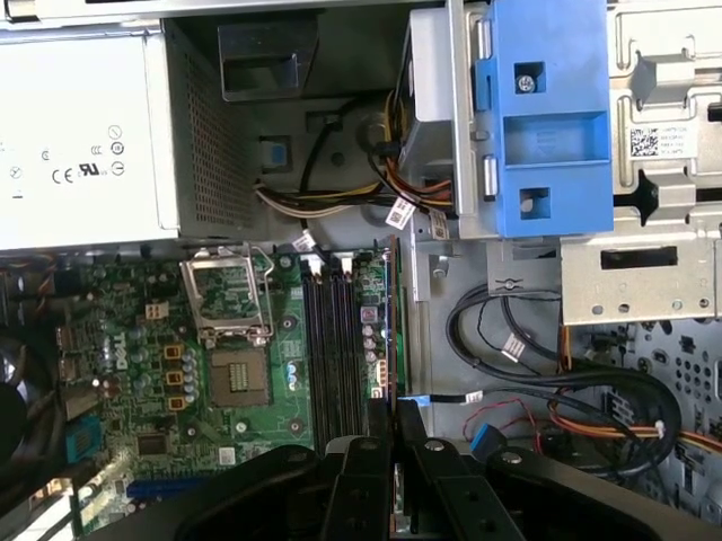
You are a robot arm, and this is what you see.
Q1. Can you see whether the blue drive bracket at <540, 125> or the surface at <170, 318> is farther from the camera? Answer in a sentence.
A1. The surface at <170, 318> is more distant.

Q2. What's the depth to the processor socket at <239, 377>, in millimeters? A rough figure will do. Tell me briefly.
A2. Depth: 316mm.

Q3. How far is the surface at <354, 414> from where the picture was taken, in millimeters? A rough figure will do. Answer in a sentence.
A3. Its depth is about 313mm.

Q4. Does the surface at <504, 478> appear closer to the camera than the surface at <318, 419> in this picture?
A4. yes

